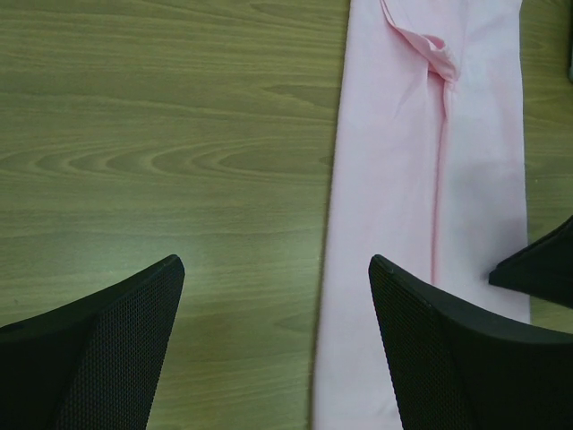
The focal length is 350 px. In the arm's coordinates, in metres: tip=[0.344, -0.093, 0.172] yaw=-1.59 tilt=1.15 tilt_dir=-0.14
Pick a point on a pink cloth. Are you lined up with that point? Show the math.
Pink cloth: pixel (428, 183)
Going straight down, the gripper lands at: (234, 286)
Offset right in the picture: about 0.194 m
Offset up in the picture: about 0.109 m
Picture right, in the arm's axes = (cos(yaw), sin(yaw)) = (cos(-1.59), sin(-1.59)) = (-0.019, -1.000)
Picture up, in the arm's axes = (-sin(yaw), cos(yaw)) = (1.000, -0.019)
Move = offset right * picture right + offset up * picture up = 0.194 * (-0.019, -1.000) + 0.109 * (1.000, -0.019) = (0.105, -0.196) m
New position = tip + move = (0.344, -0.093) + (0.105, -0.196) = (0.449, -0.289) m
Distance to move = sqrt(0.105^2 + (-0.196)^2) = 0.222 m
Lined up (within 0.02 m)? 0.222 >= 0.02, so no
